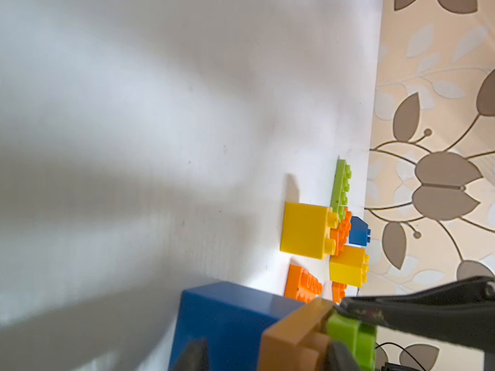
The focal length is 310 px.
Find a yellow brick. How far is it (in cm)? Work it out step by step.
Location: (308, 222)
Edge pixels: (306, 256), (313, 205)
Span in the image = √((313 - 306)² + (256 - 205)²) = 51 px
Real span ≈ 3.1 cm
Distance from the camera = focal length × real span / span in the image = 310 × 3.1 / 51 = 18.8 cm
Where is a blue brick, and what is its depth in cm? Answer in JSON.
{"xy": [226, 313], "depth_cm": 10.4}
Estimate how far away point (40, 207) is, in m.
0.063
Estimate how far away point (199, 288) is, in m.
0.116
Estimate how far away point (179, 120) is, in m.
0.097
